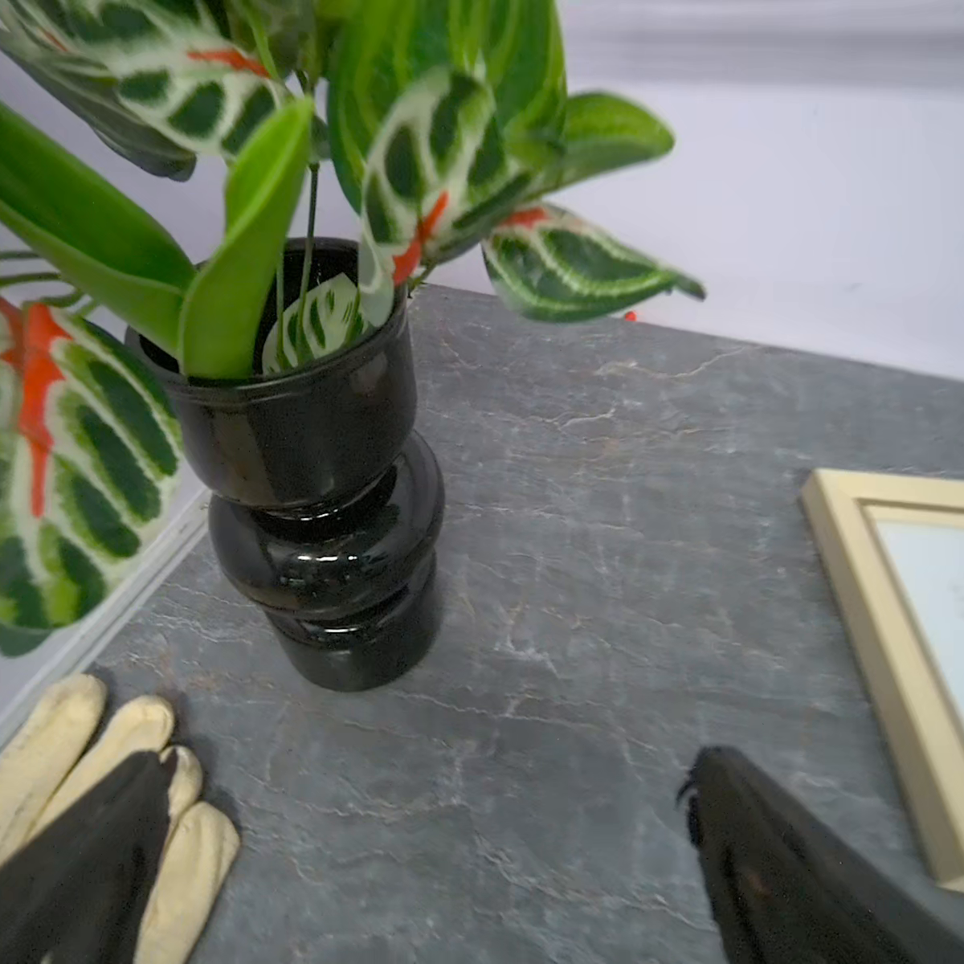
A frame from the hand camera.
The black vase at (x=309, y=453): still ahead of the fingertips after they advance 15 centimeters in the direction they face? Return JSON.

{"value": false}

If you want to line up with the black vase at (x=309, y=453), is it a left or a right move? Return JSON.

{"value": "left"}

